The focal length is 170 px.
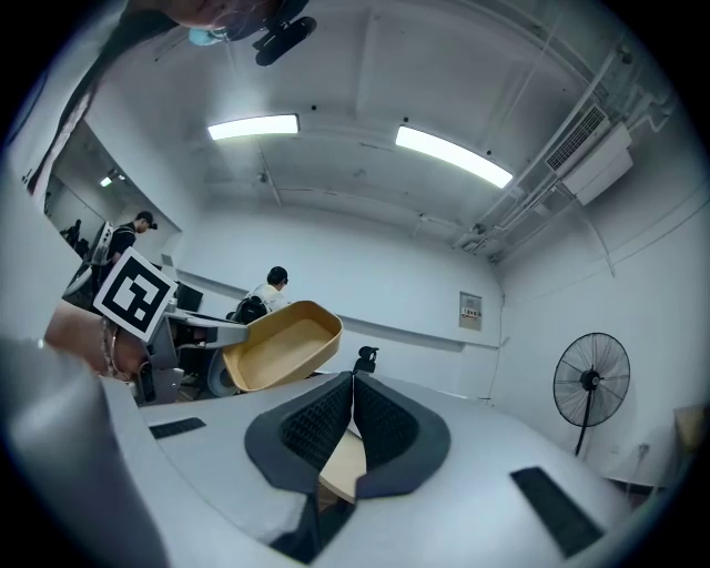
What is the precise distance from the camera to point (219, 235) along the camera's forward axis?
2.456 meters

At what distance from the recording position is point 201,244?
2.376 meters

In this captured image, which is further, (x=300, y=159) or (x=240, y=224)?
(x=240, y=224)

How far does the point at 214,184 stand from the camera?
2.448 metres

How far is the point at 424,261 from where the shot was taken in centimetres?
257.4

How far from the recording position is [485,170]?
1219mm

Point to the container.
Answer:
(276, 344)

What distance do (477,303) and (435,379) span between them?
142.8 cm

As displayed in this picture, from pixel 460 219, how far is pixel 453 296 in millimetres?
1268

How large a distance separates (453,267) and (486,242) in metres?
0.790

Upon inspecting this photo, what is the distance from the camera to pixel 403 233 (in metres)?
2.707

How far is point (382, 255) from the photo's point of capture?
2530mm

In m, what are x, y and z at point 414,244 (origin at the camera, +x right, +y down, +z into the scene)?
(0.993, -0.661, 2.656)

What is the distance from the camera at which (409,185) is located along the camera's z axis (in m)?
2.200

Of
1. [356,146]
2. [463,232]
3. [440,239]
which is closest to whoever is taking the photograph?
[356,146]

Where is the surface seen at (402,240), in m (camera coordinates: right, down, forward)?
(0.785, -0.731, 2.660)

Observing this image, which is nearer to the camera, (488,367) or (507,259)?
(488,367)

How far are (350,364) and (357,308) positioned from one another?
762 mm
